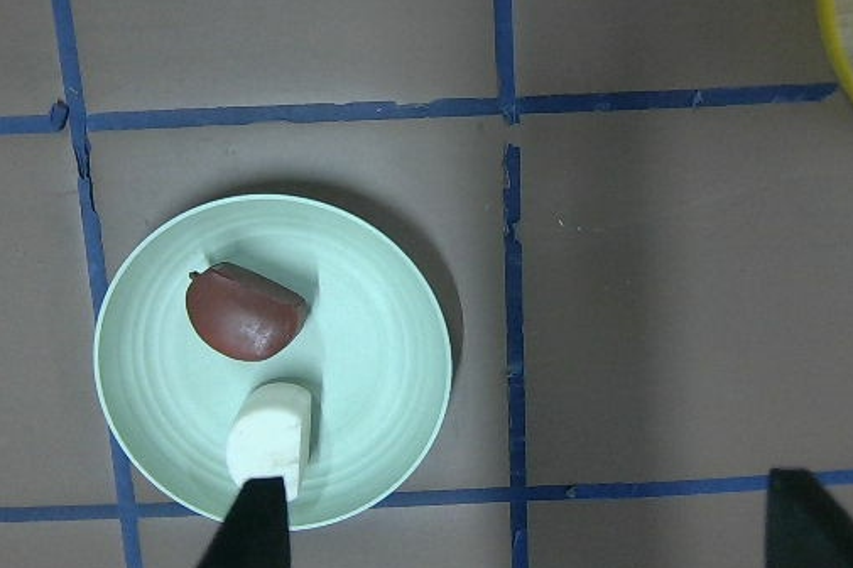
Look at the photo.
Question: how much to nudge the hand left or right for the white bun
In m, please. Format: JSON Positive means left.
Answer: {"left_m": 0.119}

Question: How far past the fingertips, in the pointing direction, is the white bun in m? Format: JSON
Answer: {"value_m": 0.263}

